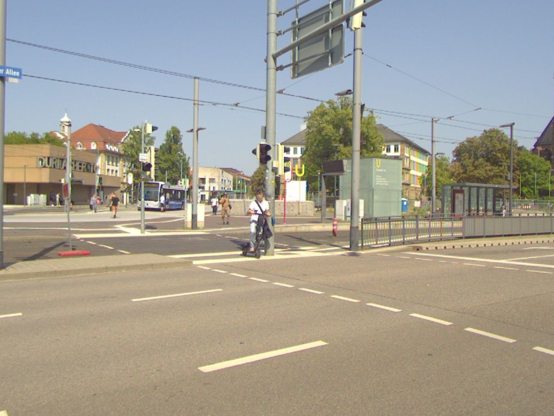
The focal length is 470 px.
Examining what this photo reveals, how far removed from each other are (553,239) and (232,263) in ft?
50.8

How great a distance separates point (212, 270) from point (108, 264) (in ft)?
7.45

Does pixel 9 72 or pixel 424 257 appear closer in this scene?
pixel 9 72

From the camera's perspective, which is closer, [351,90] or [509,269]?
[509,269]

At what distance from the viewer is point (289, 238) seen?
17.7 m

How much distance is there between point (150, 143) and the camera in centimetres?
1993

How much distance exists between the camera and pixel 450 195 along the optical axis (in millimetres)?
37147

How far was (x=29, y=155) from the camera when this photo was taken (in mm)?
56749

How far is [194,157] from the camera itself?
23086 millimetres

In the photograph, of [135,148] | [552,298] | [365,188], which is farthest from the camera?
[365,188]

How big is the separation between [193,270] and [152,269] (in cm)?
83

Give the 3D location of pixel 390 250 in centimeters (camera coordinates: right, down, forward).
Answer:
(321, 117, 1387)

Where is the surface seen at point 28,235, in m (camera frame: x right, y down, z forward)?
(-9.07, 0.97, 16.40)

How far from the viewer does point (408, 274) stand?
8920mm

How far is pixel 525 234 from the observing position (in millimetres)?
21328

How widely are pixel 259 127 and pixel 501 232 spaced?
12491 millimetres

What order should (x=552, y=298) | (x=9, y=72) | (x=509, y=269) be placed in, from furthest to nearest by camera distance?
(x=509, y=269), (x=9, y=72), (x=552, y=298)

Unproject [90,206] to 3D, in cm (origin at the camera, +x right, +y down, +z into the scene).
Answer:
(-1652, -11, 4019)

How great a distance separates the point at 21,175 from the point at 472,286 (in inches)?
2392

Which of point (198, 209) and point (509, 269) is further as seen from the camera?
point (198, 209)

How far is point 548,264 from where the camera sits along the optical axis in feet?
36.4

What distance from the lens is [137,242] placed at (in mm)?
15311

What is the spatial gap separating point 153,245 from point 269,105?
5.49m
